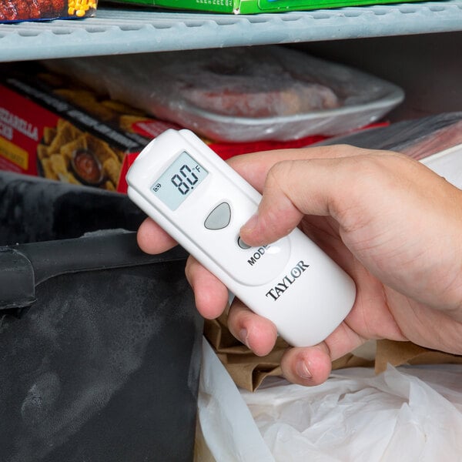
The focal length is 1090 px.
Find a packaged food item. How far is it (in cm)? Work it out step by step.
Pixel: (241, 92)
Endpoints: (47, 64), (395, 104)
Size in the image = √((395 - 47)² + (104 - 64)²) = 350 px
Actual size ≈ 20.8 cm
Distance = focal length × actual size / size in the image = 1090 × 20.8 / 350 = 64.8 cm
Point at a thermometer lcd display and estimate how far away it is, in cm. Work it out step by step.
Pixel: (179, 181)
Endpoints: (162, 201), (195, 162)
Size in the image = √((195 - 162)² + (201 - 162)²) = 51 px
Actual size ≈ 2.1 cm
Distance = focal length × actual size / size in the image = 1090 × 2.1 / 51 = 44.9 cm
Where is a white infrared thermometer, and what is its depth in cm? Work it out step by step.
Pixel: (220, 245)
Endpoints: (142, 151), (336, 326)
Size in the image = √((336 - 142)² + (326 - 151)²) = 261 px
Actual size ≈ 10.6 cm
Distance = focal length × actual size / size in the image = 1090 × 10.6 / 261 = 44.3 cm
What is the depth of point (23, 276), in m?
0.412
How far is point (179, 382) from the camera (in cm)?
48.3
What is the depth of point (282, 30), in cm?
45.3
